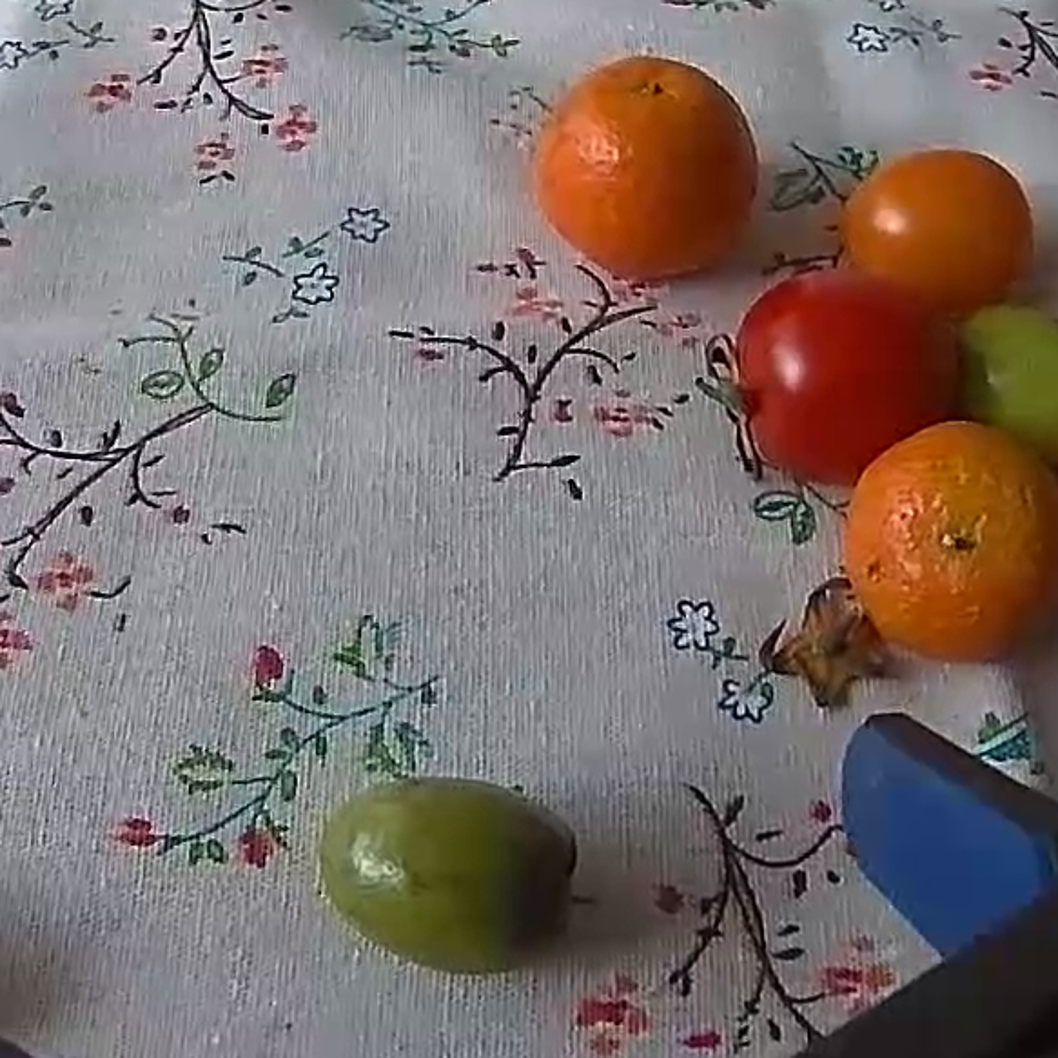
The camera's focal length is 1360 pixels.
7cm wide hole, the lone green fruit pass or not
Yes.
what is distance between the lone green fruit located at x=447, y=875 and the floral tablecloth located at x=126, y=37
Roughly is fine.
Somewhere around 21cm.
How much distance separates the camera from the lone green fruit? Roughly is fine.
17cm.
